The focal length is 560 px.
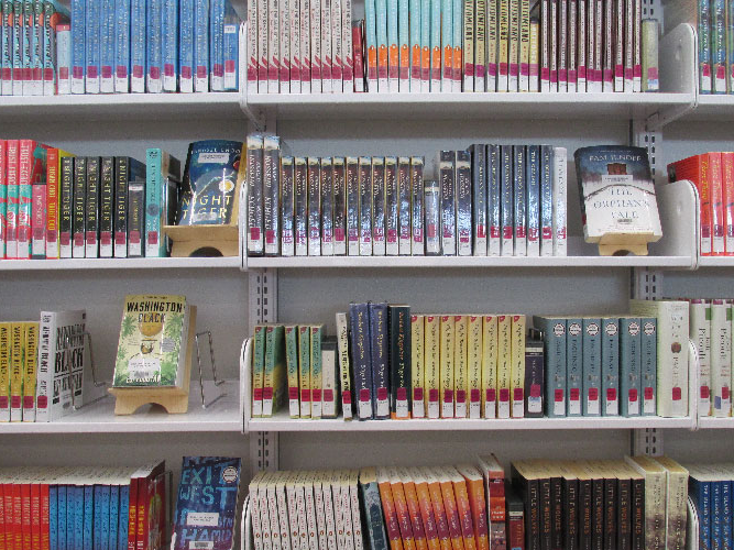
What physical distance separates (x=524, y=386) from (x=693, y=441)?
769mm

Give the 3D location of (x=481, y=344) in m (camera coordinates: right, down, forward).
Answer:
(0.32, 0.19, 1.55)

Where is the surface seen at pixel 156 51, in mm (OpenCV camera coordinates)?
(-582, -621, 1581)

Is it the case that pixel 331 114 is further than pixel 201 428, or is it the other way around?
pixel 331 114

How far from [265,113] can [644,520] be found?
1.61m

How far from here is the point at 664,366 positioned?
1521 millimetres

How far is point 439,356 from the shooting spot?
5.06 feet

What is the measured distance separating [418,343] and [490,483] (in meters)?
0.43

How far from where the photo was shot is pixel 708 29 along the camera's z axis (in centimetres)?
158

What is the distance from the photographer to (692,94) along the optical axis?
1544 mm

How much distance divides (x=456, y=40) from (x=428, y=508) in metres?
1.30

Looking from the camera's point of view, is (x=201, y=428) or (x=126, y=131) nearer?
(x=201, y=428)

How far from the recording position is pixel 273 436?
183 cm

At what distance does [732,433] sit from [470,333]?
1058 mm

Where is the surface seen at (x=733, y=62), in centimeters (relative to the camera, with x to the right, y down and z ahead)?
(104, -61, 158)

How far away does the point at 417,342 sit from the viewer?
5.05 feet

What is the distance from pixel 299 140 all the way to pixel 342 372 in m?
0.81

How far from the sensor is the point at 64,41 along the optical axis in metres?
1.60

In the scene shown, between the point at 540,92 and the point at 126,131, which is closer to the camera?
the point at 540,92

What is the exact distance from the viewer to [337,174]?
5.13 ft

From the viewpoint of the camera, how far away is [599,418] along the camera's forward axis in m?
1.52
